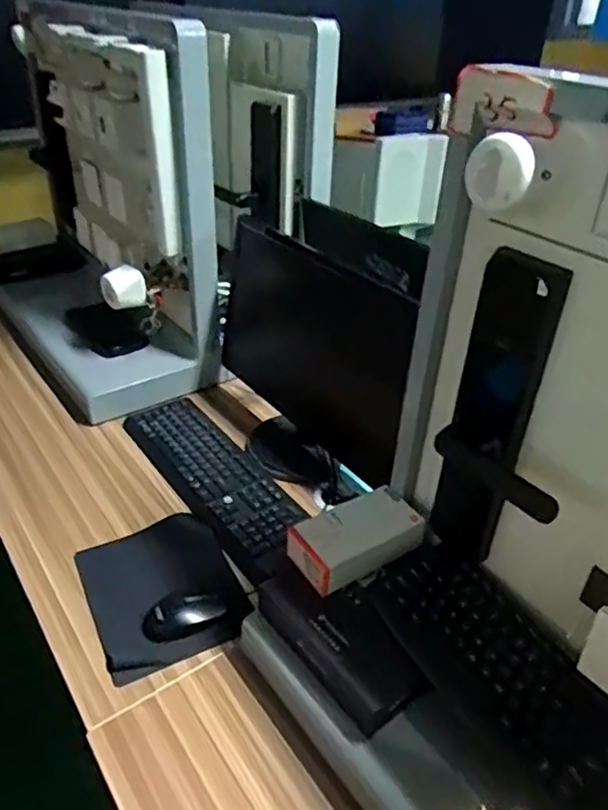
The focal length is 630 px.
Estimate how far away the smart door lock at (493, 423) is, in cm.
65.2
